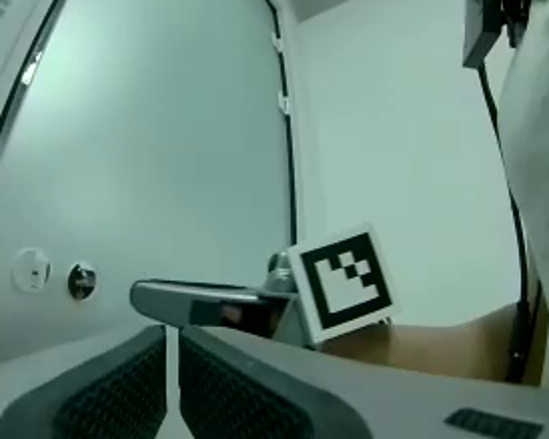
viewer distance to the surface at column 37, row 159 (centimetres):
28.4
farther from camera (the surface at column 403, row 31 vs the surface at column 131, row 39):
surface at column 403, row 31
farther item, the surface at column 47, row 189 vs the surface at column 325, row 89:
surface at column 325, row 89
